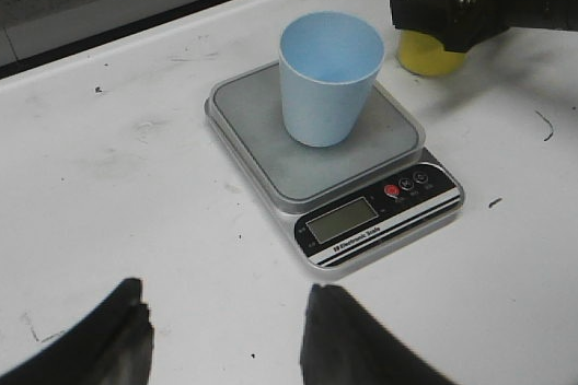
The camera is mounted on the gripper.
How much does the blue cup measure along its longest side?
a. 23.7cm b. 15.4cm c. 10.0cm
c
I'm about to grab the blue cup. How wide is it?
a. 0.7cm b. 1.4cm c. 3.0cm d. 6.6cm
d
